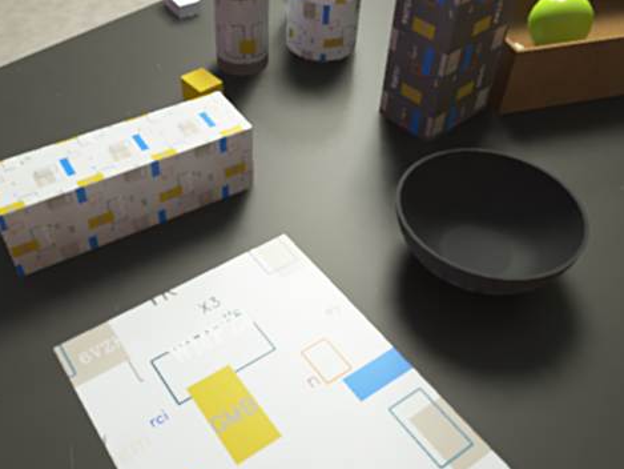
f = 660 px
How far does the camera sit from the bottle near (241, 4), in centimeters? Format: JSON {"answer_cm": 68.4}
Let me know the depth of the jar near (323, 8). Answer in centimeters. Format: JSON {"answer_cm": 71.9}
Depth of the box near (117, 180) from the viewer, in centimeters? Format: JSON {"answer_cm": 52.0}
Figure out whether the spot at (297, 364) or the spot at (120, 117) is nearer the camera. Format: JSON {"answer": "spot at (297, 364)"}
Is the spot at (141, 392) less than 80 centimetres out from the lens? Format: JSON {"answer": true}
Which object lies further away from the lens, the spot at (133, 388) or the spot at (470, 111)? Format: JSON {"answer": "spot at (470, 111)"}
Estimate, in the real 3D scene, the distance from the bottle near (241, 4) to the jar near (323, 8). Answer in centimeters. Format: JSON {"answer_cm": 9.4}
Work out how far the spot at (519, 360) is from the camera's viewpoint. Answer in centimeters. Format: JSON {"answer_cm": 50.2}
